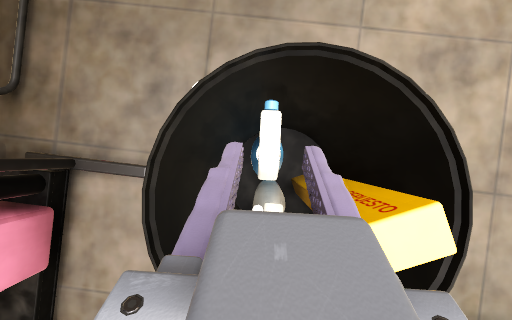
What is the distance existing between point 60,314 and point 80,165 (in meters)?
0.351

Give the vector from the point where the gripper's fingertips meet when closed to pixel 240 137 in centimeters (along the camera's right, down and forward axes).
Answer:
(-4.2, -4.1, 31.4)

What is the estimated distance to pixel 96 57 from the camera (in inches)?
22.11

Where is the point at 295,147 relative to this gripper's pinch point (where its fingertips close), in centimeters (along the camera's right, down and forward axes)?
(7.6, -2.4, 37.7)

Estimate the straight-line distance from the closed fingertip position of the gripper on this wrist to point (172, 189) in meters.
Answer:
0.152

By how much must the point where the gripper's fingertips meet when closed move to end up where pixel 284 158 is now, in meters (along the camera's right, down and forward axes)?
(0.052, 0.000, 0.378)

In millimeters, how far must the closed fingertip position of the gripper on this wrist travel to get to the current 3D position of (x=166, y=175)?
136

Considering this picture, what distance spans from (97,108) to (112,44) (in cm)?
15.0

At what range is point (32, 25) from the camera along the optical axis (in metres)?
0.566

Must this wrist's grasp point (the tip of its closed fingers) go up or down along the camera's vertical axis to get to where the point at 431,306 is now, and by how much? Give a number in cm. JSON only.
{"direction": "down", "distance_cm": 3.7}

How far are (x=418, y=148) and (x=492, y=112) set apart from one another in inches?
17.74

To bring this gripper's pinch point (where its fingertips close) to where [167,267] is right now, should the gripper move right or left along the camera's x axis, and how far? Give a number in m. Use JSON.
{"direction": "left", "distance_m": 0.037}

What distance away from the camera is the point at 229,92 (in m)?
0.269

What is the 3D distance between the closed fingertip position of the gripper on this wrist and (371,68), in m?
0.139

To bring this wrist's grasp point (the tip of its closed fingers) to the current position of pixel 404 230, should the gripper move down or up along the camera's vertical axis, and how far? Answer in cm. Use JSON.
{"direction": "down", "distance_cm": 4.8}

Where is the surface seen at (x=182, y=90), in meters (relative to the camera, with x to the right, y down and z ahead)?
(-0.166, -0.157, 0.556)

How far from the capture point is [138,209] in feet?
1.838

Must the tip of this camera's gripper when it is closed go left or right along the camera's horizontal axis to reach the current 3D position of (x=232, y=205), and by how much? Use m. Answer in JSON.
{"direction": "left", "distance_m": 0.023}

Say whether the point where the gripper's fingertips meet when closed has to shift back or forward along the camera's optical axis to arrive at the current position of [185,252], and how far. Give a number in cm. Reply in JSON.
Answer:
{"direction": "back", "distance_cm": 8.8}

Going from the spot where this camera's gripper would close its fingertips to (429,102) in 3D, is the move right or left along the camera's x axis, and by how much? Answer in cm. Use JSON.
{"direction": "right", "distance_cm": 14.2}
